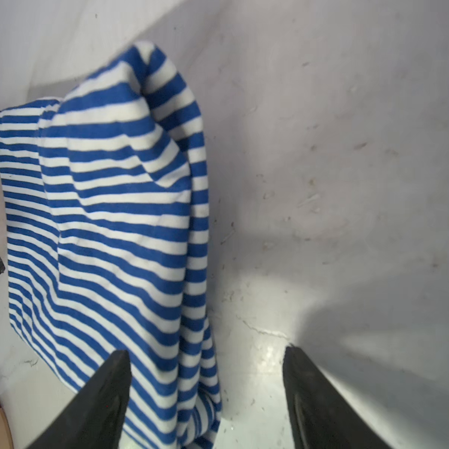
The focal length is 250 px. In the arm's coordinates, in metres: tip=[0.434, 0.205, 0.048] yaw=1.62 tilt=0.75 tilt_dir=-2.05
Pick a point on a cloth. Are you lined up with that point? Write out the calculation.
Cloth: pixel (113, 233)
Going straight down, the gripper lands at: (239, 327)
Gap right in the image ≈ -0.052 m
Gap up in the image ≈ 0.040 m
Image right, in the arm's axes = (cos(yaw), sin(yaw)) = (cos(1.62), sin(1.62)) = (-0.049, 0.999)
Image up, in the arm's axes = (-sin(yaw), cos(yaw)) = (-0.999, -0.049)
Move = gap right × image right + gap up × image up = -0.052 × (-0.049, 0.999) + 0.040 × (-0.999, -0.049) = (-0.037, -0.054) m
Target = tip + move = (0.434, 0.205) + (-0.037, -0.054) = (0.397, 0.151) m
Length of the move = √((-0.037)² + (-0.054)²) = 0.065 m
Lined up (within 0.02 m)? 0.065 ≥ 0.02, so no
